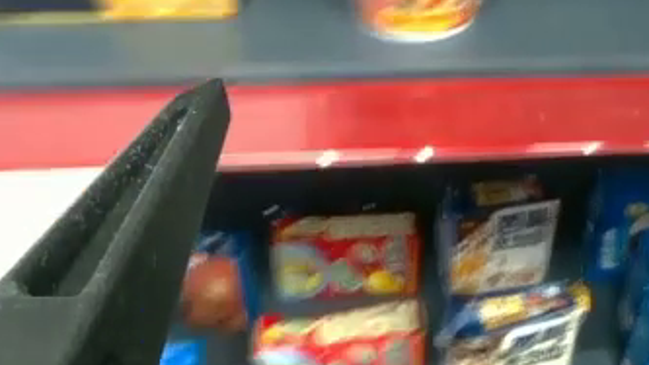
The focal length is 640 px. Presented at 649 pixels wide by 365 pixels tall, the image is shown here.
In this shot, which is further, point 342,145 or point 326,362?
point 326,362

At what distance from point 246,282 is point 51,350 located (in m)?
0.60

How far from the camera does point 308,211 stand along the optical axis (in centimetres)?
71.7

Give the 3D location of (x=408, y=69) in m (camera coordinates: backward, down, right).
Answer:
(-0.323, -0.058, 0.043)

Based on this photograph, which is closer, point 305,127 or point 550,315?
point 305,127

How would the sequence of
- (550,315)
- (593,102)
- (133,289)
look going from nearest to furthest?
(133,289) → (593,102) → (550,315)

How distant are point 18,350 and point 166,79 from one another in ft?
0.87

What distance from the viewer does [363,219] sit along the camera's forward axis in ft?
2.25

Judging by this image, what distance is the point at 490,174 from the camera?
674mm

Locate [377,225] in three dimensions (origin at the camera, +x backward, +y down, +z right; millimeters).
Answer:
(-677, 45, 57)

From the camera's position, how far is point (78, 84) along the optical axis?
33.4 centimetres

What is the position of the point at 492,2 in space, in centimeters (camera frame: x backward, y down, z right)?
(-37.6, -10.9, 10.2)

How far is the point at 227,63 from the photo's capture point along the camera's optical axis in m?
0.34

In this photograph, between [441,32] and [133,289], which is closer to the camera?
[133,289]

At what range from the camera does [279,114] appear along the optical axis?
32.5 cm

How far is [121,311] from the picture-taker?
0.09 meters

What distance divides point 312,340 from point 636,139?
1.201 feet

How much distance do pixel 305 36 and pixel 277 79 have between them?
0.04m

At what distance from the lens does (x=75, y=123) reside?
332 mm

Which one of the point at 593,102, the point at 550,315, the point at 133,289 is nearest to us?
the point at 133,289

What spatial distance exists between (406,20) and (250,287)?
0.41 m

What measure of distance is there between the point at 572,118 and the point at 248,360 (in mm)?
452

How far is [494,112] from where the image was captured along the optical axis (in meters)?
0.32
